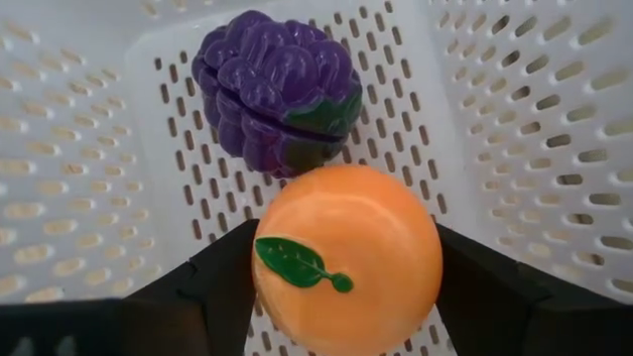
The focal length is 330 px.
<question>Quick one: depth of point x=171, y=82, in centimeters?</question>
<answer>13 centimeters</answer>
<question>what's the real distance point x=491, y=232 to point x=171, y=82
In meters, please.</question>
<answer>0.14 meters</answer>
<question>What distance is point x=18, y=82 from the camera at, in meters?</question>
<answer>0.08 meters</answer>
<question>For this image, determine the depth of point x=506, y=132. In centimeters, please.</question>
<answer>11 centimeters</answer>
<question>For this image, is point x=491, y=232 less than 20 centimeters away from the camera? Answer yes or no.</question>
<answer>yes</answer>
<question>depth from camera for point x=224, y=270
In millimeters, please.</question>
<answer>71 millimeters</answer>
